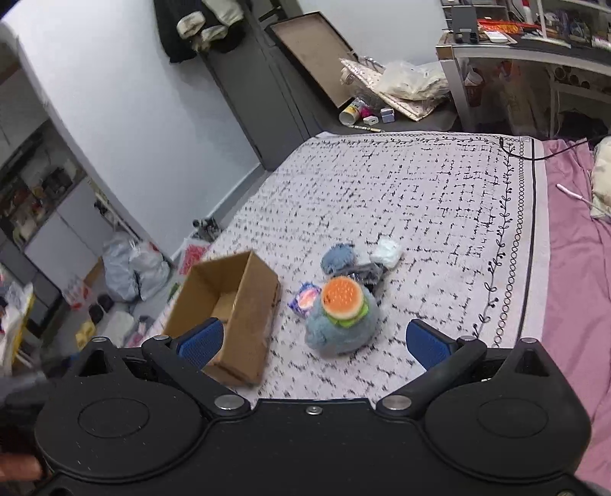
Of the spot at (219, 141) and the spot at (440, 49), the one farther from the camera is the spot at (219, 141).
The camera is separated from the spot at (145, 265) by 1.383 m.
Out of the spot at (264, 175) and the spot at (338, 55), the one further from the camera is the spot at (264, 175).
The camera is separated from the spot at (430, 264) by 0.387 m.
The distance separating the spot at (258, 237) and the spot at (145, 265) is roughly 1.113 m.
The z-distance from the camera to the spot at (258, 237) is 0.627 m.
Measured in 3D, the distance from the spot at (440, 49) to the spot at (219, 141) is 1.436 m.
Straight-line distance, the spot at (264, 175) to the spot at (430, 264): 1.672 m.
